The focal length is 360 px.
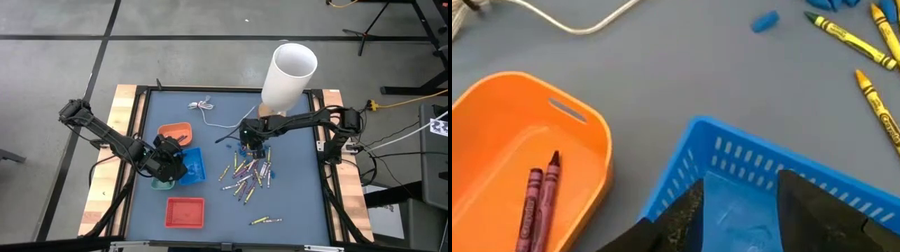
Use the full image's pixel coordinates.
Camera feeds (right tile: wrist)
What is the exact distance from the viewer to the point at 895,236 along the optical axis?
2.55 inches

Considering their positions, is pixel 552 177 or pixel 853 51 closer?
pixel 552 177

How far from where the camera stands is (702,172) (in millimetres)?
261

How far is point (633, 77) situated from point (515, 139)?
10.2 cm

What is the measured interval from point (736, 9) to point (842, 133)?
0.15 m

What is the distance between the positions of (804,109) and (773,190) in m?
0.08

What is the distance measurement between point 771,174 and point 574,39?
206 mm

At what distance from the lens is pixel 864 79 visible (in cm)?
29.0

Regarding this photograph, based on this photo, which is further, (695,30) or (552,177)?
(695,30)

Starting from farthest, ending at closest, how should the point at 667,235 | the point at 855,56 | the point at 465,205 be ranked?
the point at 855,56
the point at 465,205
the point at 667,235

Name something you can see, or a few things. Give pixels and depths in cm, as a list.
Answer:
- orange tray [471,143]: 25.1 cm
- blue basket [753,216]: 25.2 cm

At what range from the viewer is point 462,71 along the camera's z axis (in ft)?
1.03

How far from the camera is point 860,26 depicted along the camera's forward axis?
0.32m

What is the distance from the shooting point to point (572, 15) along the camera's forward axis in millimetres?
336

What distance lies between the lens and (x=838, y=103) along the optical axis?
0.29 m

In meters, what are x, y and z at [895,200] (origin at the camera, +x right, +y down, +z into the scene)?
(0.124, 0.042, 0.198)

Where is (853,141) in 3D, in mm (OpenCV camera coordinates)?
(138, 12, 274)

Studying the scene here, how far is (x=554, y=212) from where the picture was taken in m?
0.26
